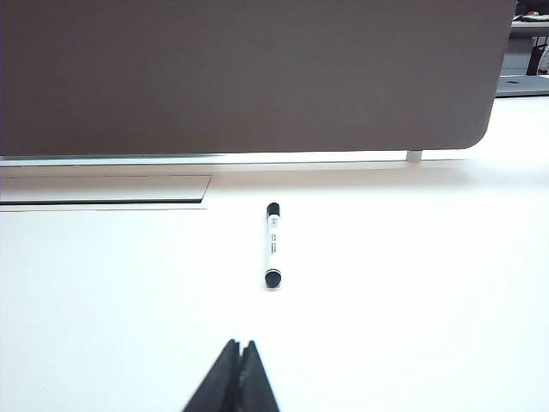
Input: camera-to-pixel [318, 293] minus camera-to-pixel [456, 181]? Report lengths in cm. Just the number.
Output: -20.6
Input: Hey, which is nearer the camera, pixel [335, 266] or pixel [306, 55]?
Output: pixel [335, 266]
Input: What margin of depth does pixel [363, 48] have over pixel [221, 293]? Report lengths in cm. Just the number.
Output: 17.6
